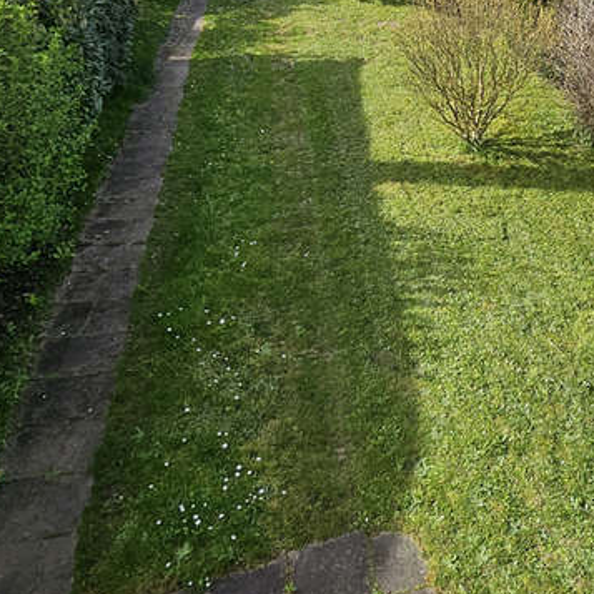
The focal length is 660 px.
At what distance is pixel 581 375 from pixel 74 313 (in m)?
4.09

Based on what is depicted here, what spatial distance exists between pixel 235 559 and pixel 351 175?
4.48 m

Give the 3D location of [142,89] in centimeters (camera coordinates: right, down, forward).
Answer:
(-229, -319, 1018)

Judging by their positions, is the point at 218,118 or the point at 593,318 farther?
the point at 218,118

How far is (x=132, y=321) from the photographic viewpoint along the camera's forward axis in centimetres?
583

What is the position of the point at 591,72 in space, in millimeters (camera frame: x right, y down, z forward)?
(3386, -2575, 6821)

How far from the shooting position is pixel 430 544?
13.0 ft

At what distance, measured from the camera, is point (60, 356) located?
558 cm

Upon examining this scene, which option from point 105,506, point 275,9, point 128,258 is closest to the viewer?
point 105,506

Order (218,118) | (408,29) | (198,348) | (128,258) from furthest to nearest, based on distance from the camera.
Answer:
(218,118), (408,29), (128,258), (198,348)

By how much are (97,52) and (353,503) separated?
6459 mm

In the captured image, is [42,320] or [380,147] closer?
[42,320]

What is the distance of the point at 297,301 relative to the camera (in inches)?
228

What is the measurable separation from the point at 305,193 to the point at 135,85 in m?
4.37

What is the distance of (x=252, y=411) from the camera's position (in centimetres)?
492

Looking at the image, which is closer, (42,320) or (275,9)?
(42,320)

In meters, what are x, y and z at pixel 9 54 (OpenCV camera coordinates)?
(-2.21, -1.94, 5.44)

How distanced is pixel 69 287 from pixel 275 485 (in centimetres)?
289

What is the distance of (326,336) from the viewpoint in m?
5.41

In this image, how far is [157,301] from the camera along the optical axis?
5.99 m

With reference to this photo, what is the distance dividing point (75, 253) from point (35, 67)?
69.7 inches

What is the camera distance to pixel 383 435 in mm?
4613

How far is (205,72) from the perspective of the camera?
1072 centimetres
